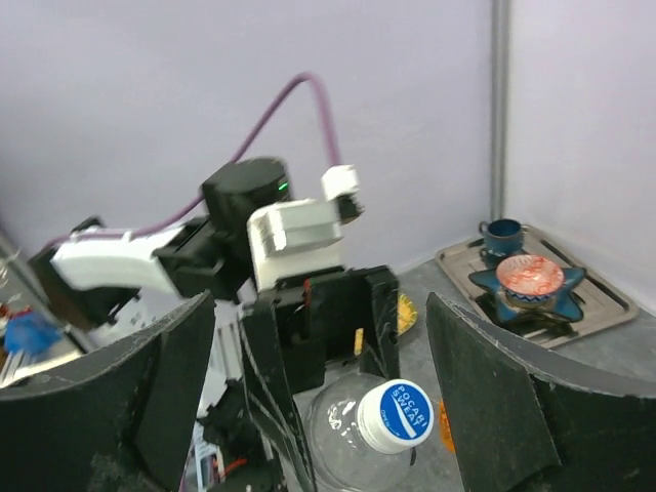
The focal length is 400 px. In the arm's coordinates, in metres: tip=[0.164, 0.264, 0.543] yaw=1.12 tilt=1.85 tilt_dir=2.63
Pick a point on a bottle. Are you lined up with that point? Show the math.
Bottle: at (365, 420)
Where the gripper would land if lowered vertically: (363, 443)
Gap right in the image ≈ 0.003 m
Gap up in the image ≈ 0.000 m
Image right, in the arm's axes = (cos(yaw), sin(yaw)) = (cos(1.12), sin(1.12)) = (0.436, 0.900)
Image up, in the arm's axes = (-sin(yaw), cos(yaw)) = (-0.900, 0.436)
Move = gap right × image right + gap up × image up = 0.003 × (0.436, 0.900) + 0.000 × (-0.900, 0.436) = (0.001, 0.003) m
Target = tip + move = (0.164, 0.264) + (0.001, 0.003) = (0.165, 0.267) m
Distance to move = √(0.001² + 0.003²) = 0.003 m
Lined up (within 0.02 m)? 0.003 < 0.02, so yes
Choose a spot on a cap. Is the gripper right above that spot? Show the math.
Cap: at (395, 412)
Where the gripper would land if lowered vertically: (363, 443)
Gap right in the image ≈ 0.019 m
Gap up in the image ≈ -0.002 m
Image right, in the arm's axes = (cos(yaw), sin(yaw)) = (cos(1.12), sin(1.12)) = (0.436, 0.900)
Image up, in the arm's axes = (-sin(yaw), cos(yaw)) = (-0.900, 0.436)
Move = gap right × image right + gap up × image up = 0.019 × (0.436, 0.900) + (-0.002) × (-0.900, 0.436) = (0.010, 0.016) m
Target = tip + move = (0.164, 0.264) + (0.010, 0.016) = (0.174, 0.280) m
Distance to move = √(0.010² + 0.016²) = 0.019 m
Lined up (within 0.02 m)? 0.019 < 0.02, so yes
